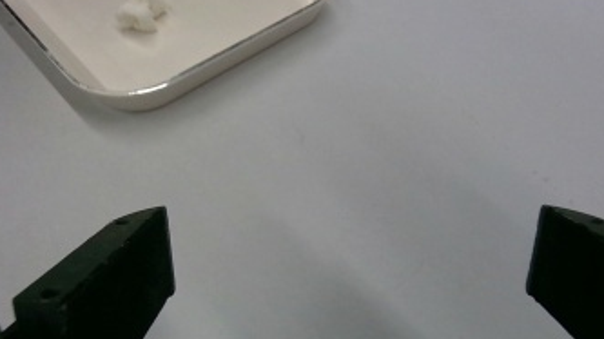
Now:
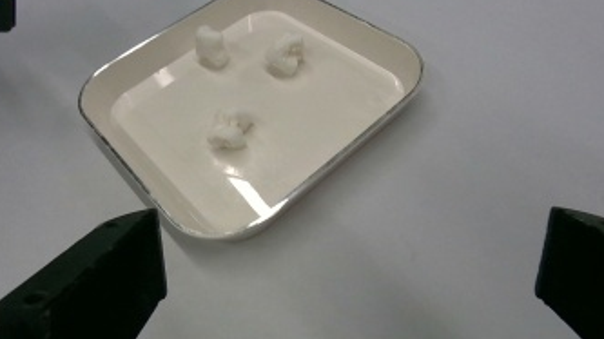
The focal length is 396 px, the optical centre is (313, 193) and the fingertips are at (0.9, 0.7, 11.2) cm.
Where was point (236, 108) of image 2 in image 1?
out of view
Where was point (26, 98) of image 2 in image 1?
out of view
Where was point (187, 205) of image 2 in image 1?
[86, 71]
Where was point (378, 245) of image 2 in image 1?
[271, 128]
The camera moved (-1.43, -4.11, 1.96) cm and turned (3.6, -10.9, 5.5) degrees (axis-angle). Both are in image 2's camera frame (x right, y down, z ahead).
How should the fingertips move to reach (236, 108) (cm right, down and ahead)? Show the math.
In image 1: out of view, so can't triangulate
Estimated depth ≈ 20.2 cm
Right of the camera = (x - centre x) · depth / focal length = (236 - 313) · 20.2 / 396 = -3.9 cm
Down from the camera = (y - centre y) · depth / focal length = (108 - 193) · 20.2 / 396 = -4.3 cm
From the fingertips = (right, down, depth) - fingertips = (-3.9, -4.3, 20.2) - (0.9, 0.7, 11.2) = (-4.8, -5.0, 9.0) cm
If I closed now, would that point be between the fingertips? no
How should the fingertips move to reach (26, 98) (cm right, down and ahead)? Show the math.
In image 1: out of view, so can't triangulate
Estimated depth ≈ 25.1 cm
Right of the camera ≈ -18.4 cm
Down from the camera ≈ -6.1 cm
From the fingertips = (right, down, depth) - fingertips = (-18.4, -6.1, 25.1) - (0.9, 0.7, 11.2) = (-19.3, -6.8, 13.9) cm
If I closed now, would that point be between the fingertips? no
